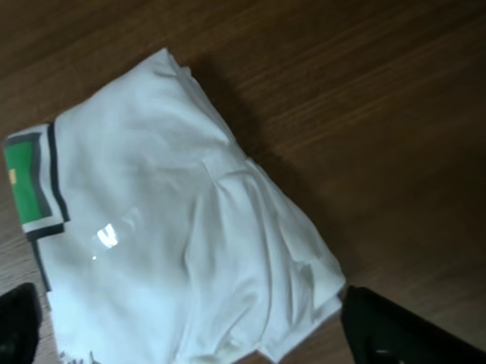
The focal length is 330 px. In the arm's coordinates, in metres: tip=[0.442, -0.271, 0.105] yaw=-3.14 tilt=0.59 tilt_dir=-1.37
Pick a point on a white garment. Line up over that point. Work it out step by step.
White garment: pixel (196, 279)
Going straight down, the gripper lands at: (220, 267)
Offset right in the picture: about -0.014 m
Offset up in the picture: about -0.007 m
Picture right, in the arm's axes = (cos(yaw), sin(yaw)) = (cos(-3.14), sin(-3.14)) = (-1.000, -0.002)
Picture up, in the arm's axes = (-sin(yaw), cos(yaw)) = (0.002, -1.000)
Move = offset right * picture right + offset up * picture up = -0.014 * (-1.000, -0.002) + (-0.007) * (0.002, -1.000) = (0.014, 0.007) m
Goal = tip + move = (0.442, -0.271) + (0.014, 0.007) = (0.456, -0.264) m
Distance to move = sqrt(0.014^2 + 0.007^2) = 0.016 m
Lined up before moving (within 0.02 m)? 0.016 < 0.02, so yes
